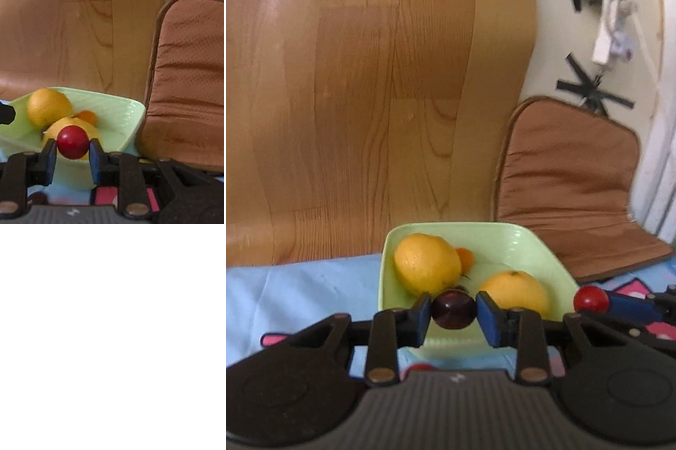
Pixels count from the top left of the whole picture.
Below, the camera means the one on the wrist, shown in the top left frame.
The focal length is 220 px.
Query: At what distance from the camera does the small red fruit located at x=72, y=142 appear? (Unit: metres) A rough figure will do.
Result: approx. 0.14 metres
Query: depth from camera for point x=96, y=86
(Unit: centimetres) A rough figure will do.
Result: approx. 43 centimetres
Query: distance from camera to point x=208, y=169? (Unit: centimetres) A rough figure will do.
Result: approx. 24 centimetres
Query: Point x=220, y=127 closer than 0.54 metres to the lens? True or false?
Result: true
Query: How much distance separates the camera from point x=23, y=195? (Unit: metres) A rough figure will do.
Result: approx. 0.06 metres
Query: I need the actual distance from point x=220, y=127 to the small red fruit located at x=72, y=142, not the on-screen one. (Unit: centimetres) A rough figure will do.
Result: approx. 30 centimetres
